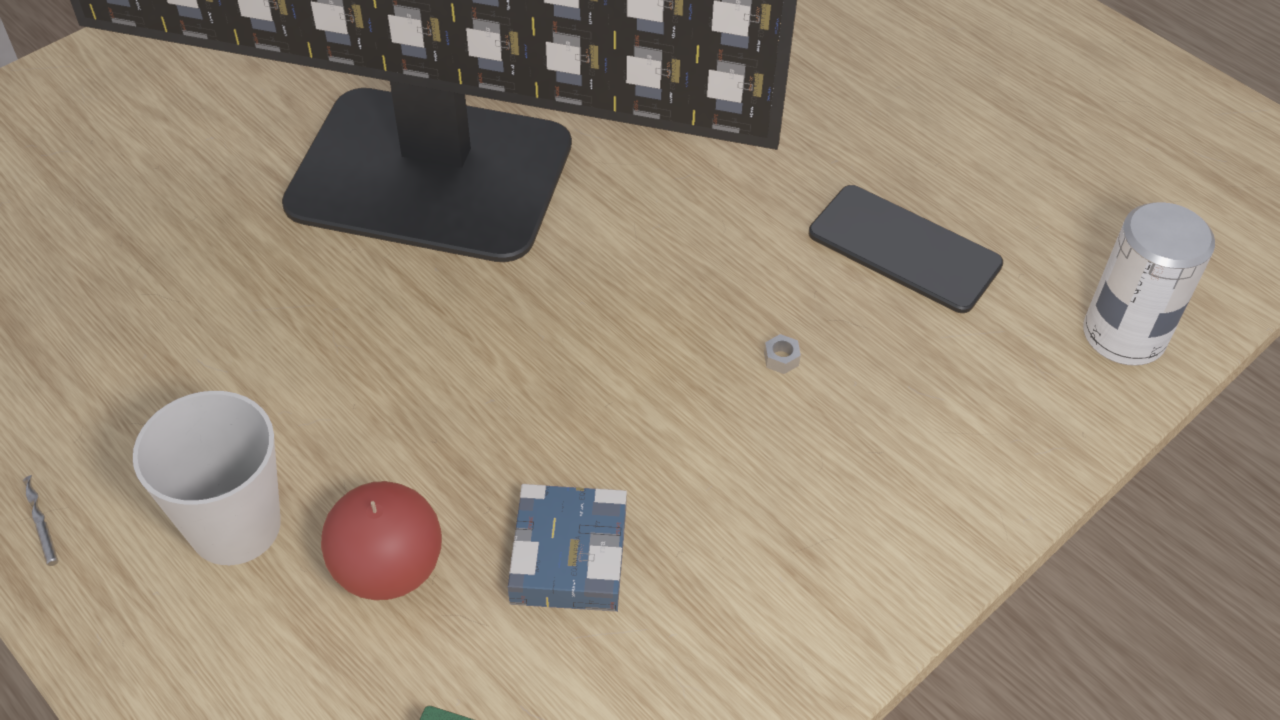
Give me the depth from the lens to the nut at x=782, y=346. 1118 millimetres.
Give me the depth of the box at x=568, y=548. 979 millimetres.
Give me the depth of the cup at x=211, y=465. 1008 millimetres.
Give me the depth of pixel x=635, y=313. 1145 millimetres.
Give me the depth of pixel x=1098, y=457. 1065 millimetres.
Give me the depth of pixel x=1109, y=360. 1123 millimetres.
